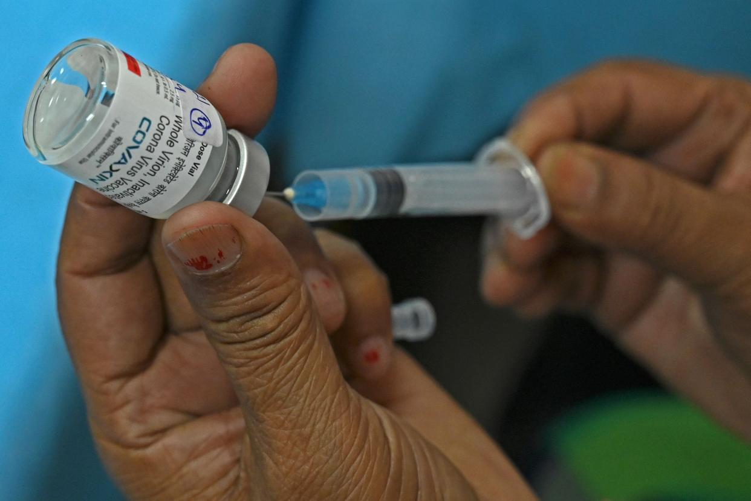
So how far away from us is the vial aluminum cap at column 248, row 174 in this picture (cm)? 18.9 cm
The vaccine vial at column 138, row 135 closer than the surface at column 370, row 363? Yes
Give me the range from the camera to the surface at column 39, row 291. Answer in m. 0.226 m
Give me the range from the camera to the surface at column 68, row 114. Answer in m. 0.166 m
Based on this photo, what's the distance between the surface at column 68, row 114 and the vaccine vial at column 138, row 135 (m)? 0.013 m
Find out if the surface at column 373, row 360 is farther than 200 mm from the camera Yes
